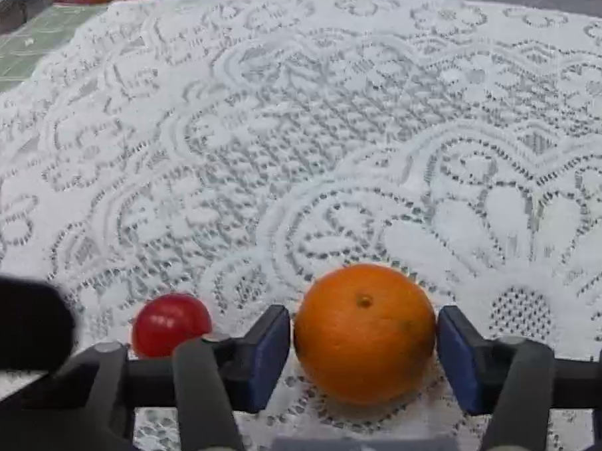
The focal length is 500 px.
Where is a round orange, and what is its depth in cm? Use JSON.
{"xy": [363, 322], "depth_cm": 14.9}
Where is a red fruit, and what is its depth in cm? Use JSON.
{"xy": [171, 319], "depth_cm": 16.9}
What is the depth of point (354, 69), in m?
0.325
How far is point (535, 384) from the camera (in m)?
0.081
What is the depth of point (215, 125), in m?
0.292
